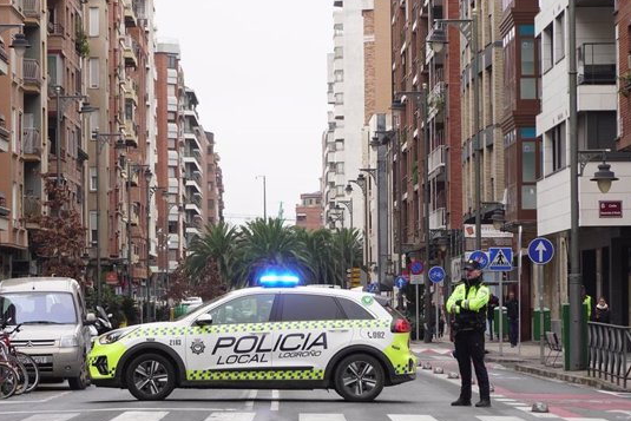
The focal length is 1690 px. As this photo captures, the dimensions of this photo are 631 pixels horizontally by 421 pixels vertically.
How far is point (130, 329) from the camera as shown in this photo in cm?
2407

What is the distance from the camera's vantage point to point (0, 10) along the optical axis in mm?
68275

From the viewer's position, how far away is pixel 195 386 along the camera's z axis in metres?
23.7

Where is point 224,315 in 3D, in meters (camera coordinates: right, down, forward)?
(-1.29, 1.49, 23.88)

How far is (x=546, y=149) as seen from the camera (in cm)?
5139

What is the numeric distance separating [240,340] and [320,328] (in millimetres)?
1143

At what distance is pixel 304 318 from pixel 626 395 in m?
6.04

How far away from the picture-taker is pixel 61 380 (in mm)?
30071

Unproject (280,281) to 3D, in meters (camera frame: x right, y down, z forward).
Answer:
(-0.52, 1.04, 24.74)

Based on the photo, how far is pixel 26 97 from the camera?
7526 cm

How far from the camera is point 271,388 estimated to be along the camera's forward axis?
78.0ft

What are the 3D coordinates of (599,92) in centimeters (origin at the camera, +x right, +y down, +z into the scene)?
(791, -328, 4716)

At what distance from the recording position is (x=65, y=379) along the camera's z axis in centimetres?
2990

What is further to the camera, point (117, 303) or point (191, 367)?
point (117, 303)

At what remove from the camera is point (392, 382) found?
2380 centimetres

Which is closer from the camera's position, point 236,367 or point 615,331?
point 236,367

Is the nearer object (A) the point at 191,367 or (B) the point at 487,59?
(A) the point at 191,367

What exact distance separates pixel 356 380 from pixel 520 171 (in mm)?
33844

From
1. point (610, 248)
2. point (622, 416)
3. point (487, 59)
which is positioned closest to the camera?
point (622, 416)

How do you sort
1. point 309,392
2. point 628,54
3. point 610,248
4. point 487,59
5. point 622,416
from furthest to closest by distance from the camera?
point 487,59 > point 610,248 > point 628,54 > point 309,392 > point 622,416

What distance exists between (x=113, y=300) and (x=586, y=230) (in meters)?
27.9

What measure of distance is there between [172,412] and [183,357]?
271 centimetres

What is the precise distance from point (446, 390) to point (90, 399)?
5.93 meters
